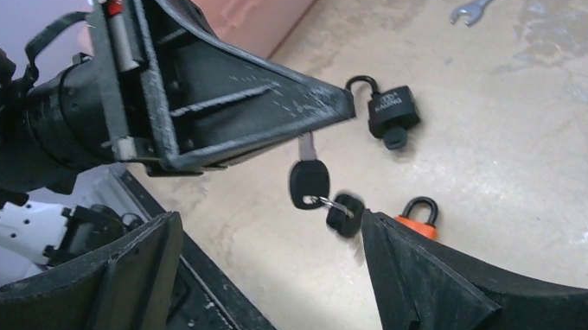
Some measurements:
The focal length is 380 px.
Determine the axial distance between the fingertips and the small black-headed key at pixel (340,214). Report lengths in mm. 142 millimetres
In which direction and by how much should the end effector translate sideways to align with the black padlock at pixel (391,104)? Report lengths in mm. right: 134 millimetres
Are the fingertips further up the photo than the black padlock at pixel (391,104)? no
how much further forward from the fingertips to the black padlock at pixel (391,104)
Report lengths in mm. 248 millimetres
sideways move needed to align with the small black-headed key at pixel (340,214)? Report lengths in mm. right: 70 millimetres
